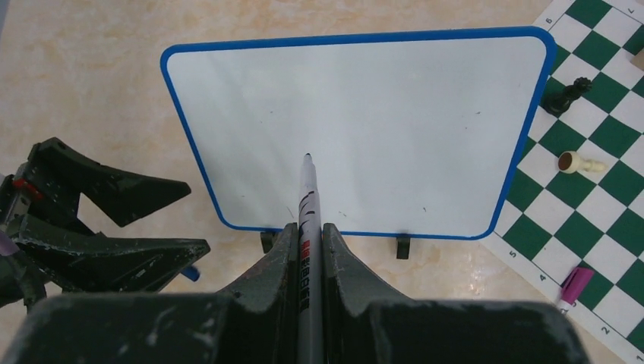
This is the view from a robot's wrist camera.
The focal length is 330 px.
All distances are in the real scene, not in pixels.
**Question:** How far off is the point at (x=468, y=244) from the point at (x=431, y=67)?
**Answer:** 21.4 cm

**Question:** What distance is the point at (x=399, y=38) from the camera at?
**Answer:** 23.3 cm

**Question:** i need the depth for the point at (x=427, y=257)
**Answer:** 37.1 cm

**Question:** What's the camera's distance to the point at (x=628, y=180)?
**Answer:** 35.1 cm

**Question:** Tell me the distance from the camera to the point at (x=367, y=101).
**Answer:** 26.7 cm

